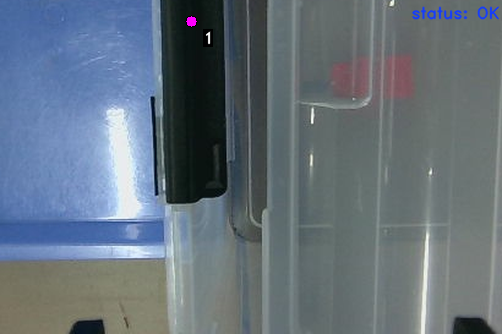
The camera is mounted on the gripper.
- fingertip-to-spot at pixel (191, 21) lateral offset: left by 3.6 cm
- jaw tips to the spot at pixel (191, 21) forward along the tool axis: 13.7 cm
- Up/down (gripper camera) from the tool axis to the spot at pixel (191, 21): up
